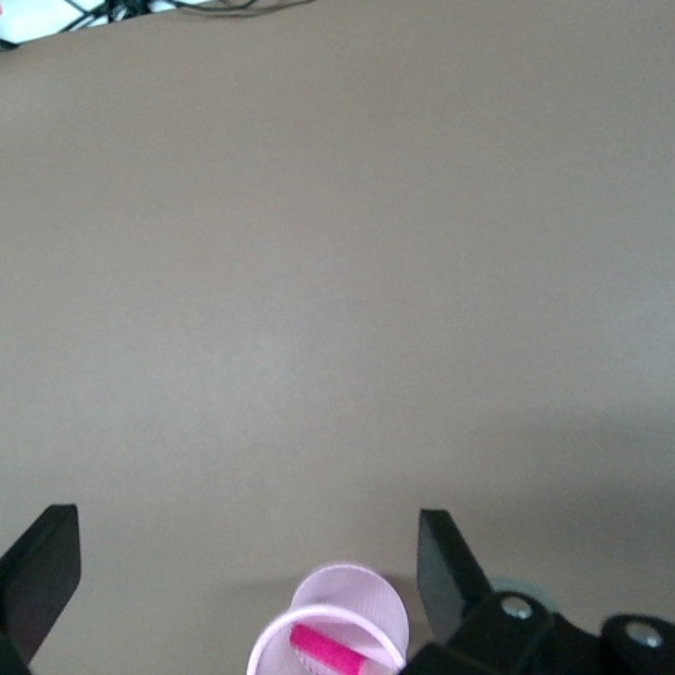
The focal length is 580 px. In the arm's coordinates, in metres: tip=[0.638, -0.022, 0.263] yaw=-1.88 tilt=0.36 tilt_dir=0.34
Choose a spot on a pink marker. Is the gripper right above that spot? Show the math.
Pink marker: pixel (326, 651)
Spot straight below the gripper: (354, 479)
Offset right in the image ≈ -0.014 m
Offset up in the image ≈ -0.096 m
Image right, in the arm's axes = (cos(yaw), sin(yaw)) = (cos(-1.88), sin(-1.88)) = (-0.304, -0.953)
Image up, in the arm's axes = (-sin(yaw), cos(yaw)) = (0.953, -0.304)
Move = offset right × image right + offset up × image up = -0.014 × (-0.304, -0.953) + (-0.096) × (0.953, -0.304) = (-0.087, 0.043) m
Goal = tip + move = (0.638, -0.022) + (-0.087, 0.043) = (0.551, 0.021) m
Distance to move = √((-0.087)² + 0.043²) = 0.097 m
Lined up (within 0.02 m)? 0.097 ≥ 0.02, so no
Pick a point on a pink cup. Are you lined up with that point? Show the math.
Pink cup: pixel (345, 601)
Spot straight below the gripper: (354, 479)
Offset right in the image ≈ 0.000 m
Offset up in the image ≈ -0.064 m
Image right, in the arm's axes = (cos(yaw), sin(yaw)) = (cos(-1.88), sin(-1.88)) = (-0.304, -0.953)
Image up, in the arm's axes = (-sin(yaw), cos(yaw)) = (0.953, -0.304)
Move = offset right × image right + offset up × image up = 0.000 × (-0.304, -0.953) + (-0.064) × (0.953, -0.304) = (-0.061, 0.019) m
Goal = tip + move = (0.638, -0.022) + (-0.061, 0.019) = (0.577, -0.003) m
Distance to move = √((-0.061)² + 0.019²) = 0.064 m
Lined up (within 0.02 m)? 0.064 ≥ 0.02, so no
